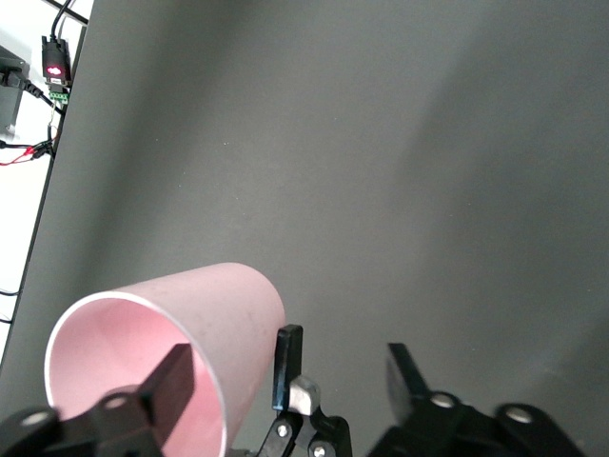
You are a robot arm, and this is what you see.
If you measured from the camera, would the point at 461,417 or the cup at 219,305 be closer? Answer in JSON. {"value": "point at 461,417"}
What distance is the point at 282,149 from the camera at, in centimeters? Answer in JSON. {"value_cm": 52.2}
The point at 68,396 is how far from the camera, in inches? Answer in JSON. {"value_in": 5.9}
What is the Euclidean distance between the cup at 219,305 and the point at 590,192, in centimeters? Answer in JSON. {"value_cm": 53.1}
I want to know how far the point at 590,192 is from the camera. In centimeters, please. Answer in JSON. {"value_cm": 47.7}
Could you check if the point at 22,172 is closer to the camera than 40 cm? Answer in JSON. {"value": false}
